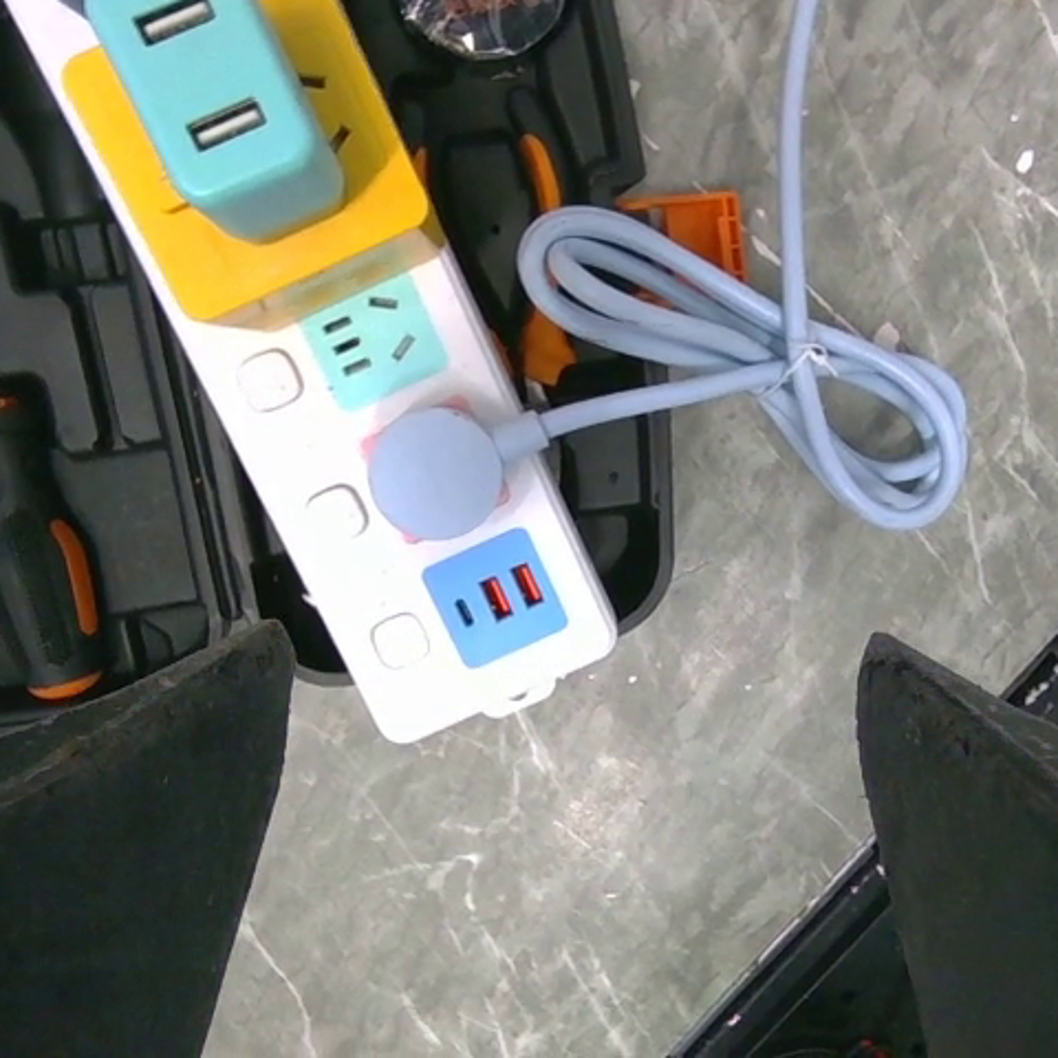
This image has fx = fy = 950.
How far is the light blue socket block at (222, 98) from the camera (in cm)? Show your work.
True span ≈ 2.6 cm
Opposite edges: (150, 136), (289, 65)
Span in the image = sqrt((289 - 150)^2 + (136 - 65)^2) = 156 px
Distance = focal length * true span / span in the image = 950 * 2.6 / 156 = 15.8 cm
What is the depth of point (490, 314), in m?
0.312
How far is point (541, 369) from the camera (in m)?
0.312
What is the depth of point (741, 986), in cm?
38.8
